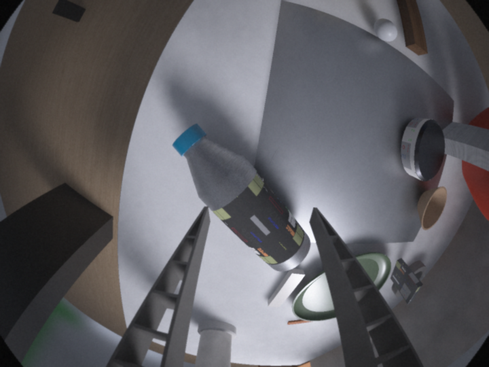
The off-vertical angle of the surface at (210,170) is 64°.
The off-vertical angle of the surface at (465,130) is 0°.
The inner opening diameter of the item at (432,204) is 2.9 inches.
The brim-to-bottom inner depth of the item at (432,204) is 1.0 inches.
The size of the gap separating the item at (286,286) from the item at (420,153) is 8.3 inches.
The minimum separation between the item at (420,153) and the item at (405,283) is 7.4 inches.
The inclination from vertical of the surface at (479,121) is 32°.
